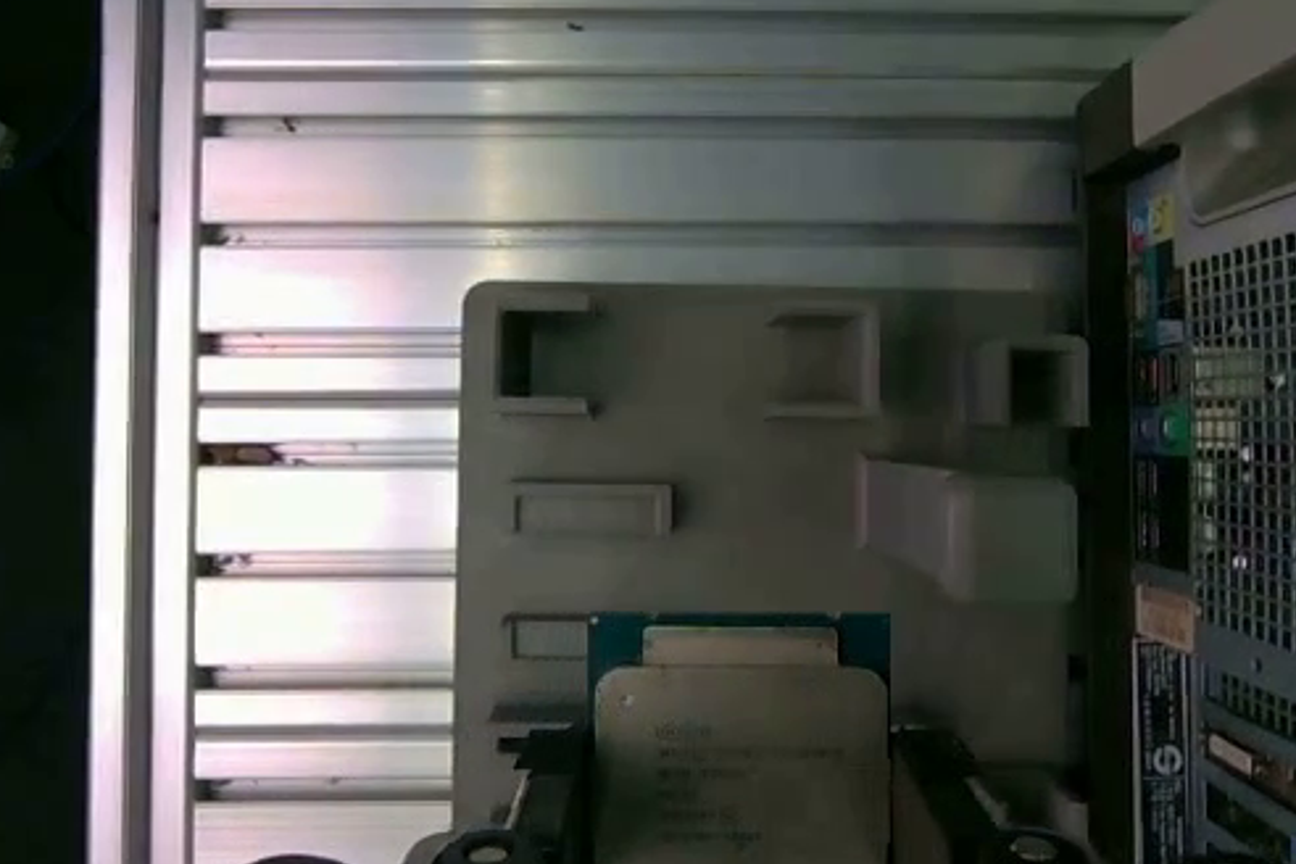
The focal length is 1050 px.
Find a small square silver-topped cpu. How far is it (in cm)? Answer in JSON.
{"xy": [741, 799], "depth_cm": 14.5}
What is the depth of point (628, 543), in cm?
36.6
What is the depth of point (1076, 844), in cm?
10.9
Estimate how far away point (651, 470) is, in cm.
37.0
